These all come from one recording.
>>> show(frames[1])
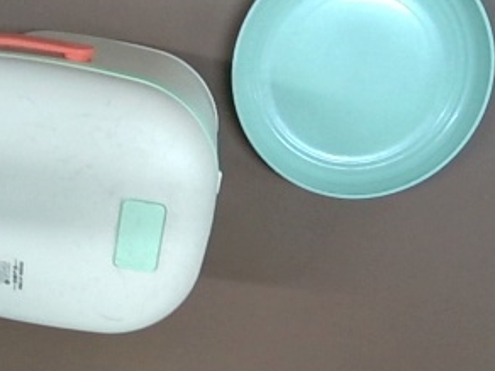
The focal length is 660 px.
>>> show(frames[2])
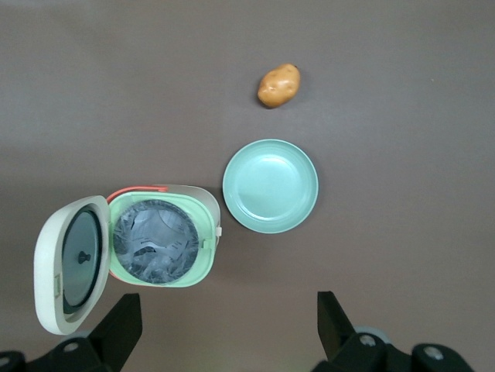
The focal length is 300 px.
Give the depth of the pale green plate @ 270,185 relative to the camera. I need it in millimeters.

about 645mm

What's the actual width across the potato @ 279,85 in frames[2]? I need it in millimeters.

about 66mm

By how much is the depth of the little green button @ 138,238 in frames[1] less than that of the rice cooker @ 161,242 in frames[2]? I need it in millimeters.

102mm

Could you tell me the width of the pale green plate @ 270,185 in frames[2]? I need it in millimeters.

about 201mm

